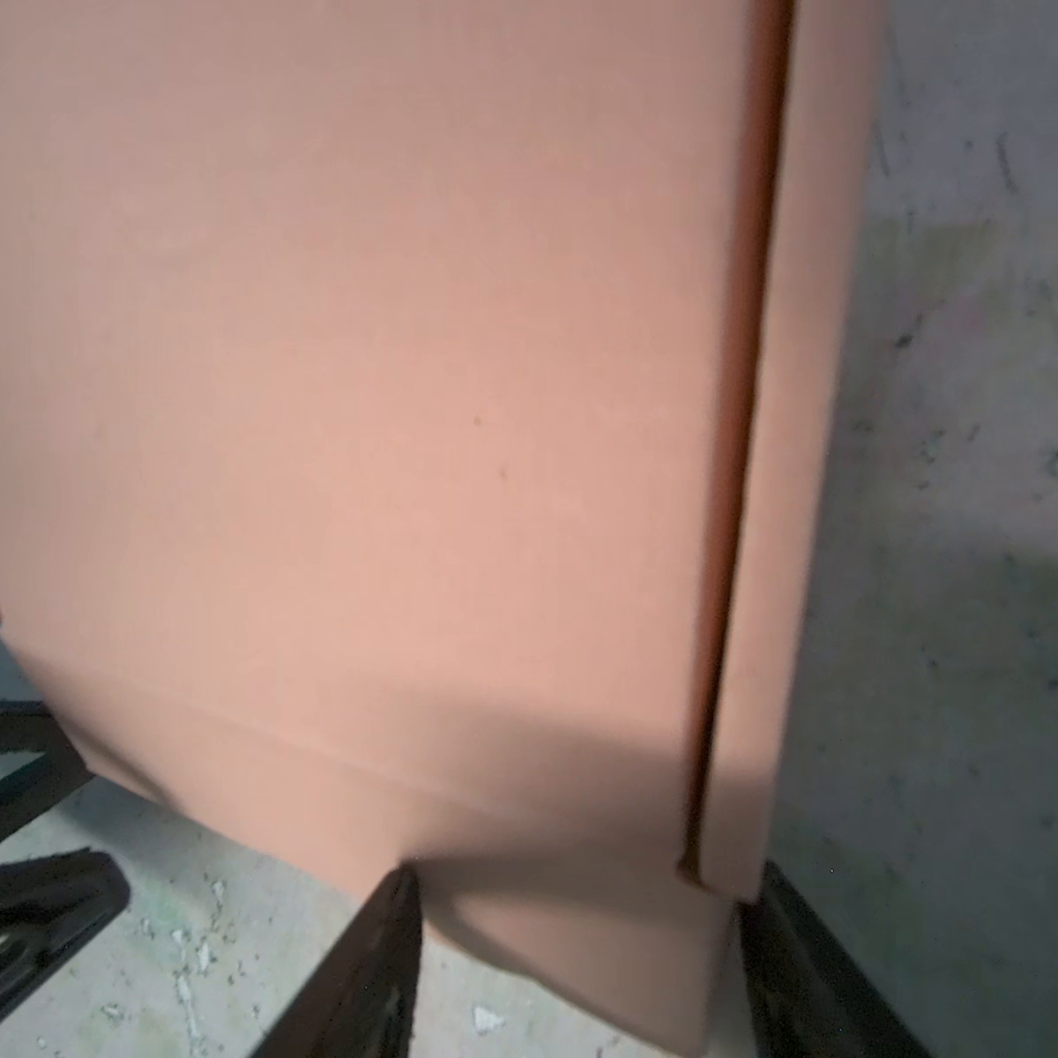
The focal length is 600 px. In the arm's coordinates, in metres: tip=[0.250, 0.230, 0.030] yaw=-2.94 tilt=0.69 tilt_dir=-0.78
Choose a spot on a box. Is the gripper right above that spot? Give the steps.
Box: at (367, 299)
Where the gripper would land: (566, 894)
Gap right in the picture: about -0.002 m
Gap up in the picture: about 0.072 m
Picture right, in the arm's axes = (cos(yaw), sin(yaw)) = (cos(-2.94), sin(-2.94)) = (-0.980, -0.200)
Picture up, in the arm's axes = (-sin(yaw), cos(yaw)) = (0.200, -0.980)
Move = gap right * picture right + gap up * picture up = -0.002 * (-0.980, -0.200) + 0.072 * (0.200, -0.980) = (0.016, -0.070) m
New position = tip + move = (0.250, 0.230) + (0.016, -0.070) = (0.266, 0.160) m
Length of the move = sqrt(0.016^2 + (-0.070)^2) = 0.072 m
Lined up (within 0.02 m)? 0.072 >= 0.02, so no
